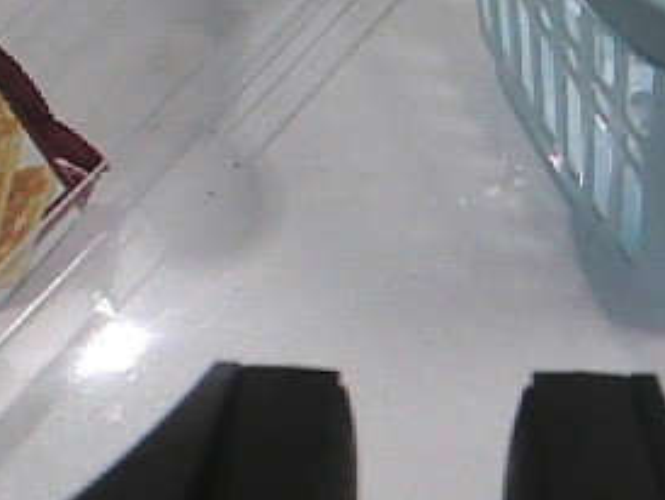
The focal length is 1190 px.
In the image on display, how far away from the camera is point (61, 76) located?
1.614 feet

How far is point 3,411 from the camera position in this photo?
0.41 m

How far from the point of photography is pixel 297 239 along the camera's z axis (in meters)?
0.44

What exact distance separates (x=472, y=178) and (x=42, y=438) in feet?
0.58

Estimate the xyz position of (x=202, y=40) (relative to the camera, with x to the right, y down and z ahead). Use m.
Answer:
(-0.054, -0.087, 0.496)

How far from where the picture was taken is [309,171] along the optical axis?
0.46m

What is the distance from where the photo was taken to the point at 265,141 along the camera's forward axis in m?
0.47

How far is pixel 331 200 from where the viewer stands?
449mm

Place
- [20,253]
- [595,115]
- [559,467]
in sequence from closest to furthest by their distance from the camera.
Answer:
[559,467], [595,115], [20,253]

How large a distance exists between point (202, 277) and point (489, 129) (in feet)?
0.41

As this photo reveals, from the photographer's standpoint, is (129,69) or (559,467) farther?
(129,69)

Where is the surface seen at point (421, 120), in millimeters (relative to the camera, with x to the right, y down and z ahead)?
(35, -51, 465)

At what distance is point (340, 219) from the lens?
0.44 metres

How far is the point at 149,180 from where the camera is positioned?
1.511 feet

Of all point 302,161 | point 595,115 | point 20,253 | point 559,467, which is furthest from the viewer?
point 302,161

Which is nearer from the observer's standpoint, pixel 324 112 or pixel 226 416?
pixel 226 416

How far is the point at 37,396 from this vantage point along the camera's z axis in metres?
0.42

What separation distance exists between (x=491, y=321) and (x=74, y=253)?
154 millimetres

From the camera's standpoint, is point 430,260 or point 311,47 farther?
point 311,47

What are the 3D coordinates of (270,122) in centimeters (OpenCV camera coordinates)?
(-2.4, -5.0, 47.1)

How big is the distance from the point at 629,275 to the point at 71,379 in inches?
7.60

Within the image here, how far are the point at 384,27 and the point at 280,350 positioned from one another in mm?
153

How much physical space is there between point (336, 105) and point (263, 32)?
2.00 inches
